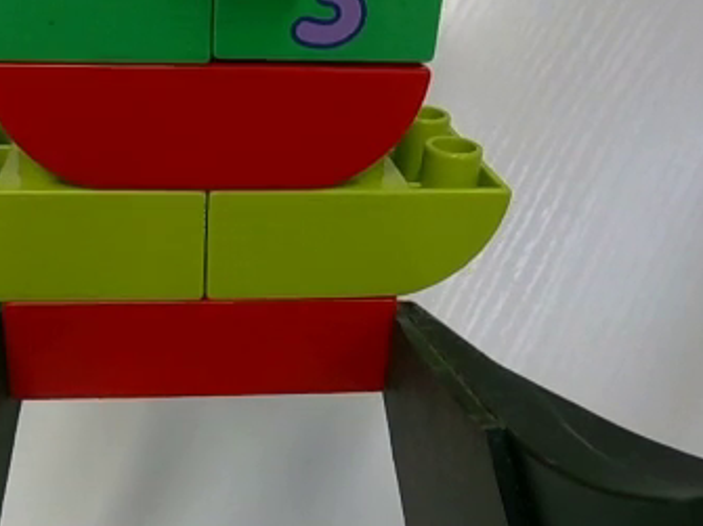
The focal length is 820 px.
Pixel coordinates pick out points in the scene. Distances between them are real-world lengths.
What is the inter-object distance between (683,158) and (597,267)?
0.161ft

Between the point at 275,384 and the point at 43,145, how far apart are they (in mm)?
59

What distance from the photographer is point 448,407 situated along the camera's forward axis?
10.6cm

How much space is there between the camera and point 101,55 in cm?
10.5

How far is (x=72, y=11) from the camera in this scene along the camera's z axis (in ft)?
0.333

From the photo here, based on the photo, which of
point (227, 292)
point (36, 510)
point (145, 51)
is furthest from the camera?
point (36, 510)

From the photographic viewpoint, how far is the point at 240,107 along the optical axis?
112 mm

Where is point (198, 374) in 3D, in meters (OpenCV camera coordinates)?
(-0.026, 0.019, 0.139)

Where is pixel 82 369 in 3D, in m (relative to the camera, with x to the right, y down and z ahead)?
(-0.045, 0.018, 0.133)

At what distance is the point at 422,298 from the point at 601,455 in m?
0.210

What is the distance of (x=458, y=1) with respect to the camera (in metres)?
0.302

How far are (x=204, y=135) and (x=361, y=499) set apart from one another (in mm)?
199

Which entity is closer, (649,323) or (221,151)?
(221,151)

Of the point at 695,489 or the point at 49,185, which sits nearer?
the point at 695,489

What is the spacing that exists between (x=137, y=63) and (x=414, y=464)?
70mm

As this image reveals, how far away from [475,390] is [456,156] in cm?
4.2

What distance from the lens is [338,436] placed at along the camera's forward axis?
0.940 ft

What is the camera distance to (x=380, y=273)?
133mm

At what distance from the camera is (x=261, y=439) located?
11.24 inches

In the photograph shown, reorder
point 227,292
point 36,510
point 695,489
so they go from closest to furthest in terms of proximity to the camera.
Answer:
1. point 695,489
2. point 227,292
3. point 36,510

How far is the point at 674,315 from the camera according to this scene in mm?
295

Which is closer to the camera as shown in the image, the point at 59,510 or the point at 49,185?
the point at 49,185

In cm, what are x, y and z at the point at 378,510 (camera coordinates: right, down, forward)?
(0.8, 8.3, 28.5)
